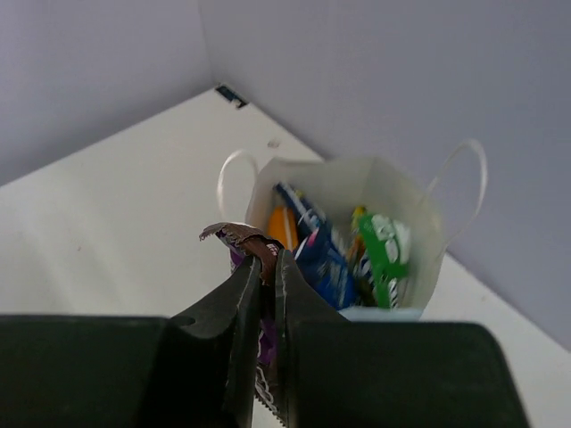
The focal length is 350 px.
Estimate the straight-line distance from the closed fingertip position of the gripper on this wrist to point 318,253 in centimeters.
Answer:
21.1

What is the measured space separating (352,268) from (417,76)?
0.986ft

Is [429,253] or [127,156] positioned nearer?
[429,253]

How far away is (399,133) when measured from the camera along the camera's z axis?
574 mm

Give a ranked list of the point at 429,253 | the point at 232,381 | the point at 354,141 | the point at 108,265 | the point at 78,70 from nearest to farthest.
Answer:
the point at 232,381
the point at 429,253
the point at 108,265
the point at 354,141
the point at 78,70

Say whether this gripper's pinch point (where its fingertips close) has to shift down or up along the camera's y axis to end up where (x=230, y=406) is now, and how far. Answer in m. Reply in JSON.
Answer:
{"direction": "down", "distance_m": 0.026}

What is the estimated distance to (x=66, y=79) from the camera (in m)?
0.713

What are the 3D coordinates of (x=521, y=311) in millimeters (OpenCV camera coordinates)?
(380, 149, 558)

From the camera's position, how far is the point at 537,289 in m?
0.517

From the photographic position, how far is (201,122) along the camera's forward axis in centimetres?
83.6

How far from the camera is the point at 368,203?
17.28 inches

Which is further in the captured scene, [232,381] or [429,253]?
[429,253]

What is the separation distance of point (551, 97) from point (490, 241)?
236 millimetres

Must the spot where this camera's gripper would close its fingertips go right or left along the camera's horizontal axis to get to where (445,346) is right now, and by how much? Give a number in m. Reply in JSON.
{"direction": "right", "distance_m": 0.021}

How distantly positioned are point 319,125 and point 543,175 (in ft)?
1.356

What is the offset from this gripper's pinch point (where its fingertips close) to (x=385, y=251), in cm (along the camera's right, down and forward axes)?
(11.0, 1.6, 21.4)

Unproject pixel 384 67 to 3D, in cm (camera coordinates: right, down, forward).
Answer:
(15.0, -23.1, 52.6)

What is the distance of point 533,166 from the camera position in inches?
16.98

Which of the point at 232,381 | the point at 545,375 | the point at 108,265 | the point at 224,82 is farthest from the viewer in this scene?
the point at 224,82

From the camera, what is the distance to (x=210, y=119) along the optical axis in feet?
2.759

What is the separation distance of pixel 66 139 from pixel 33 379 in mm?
915

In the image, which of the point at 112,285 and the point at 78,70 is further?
the point at 78,70

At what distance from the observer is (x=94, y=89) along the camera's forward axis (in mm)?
761

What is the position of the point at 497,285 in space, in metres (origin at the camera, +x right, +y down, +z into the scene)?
(0.350, 0.110, 0.573)

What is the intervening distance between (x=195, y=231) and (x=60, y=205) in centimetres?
28.7

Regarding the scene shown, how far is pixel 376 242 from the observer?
368mm

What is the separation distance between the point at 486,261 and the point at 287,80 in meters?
0.510
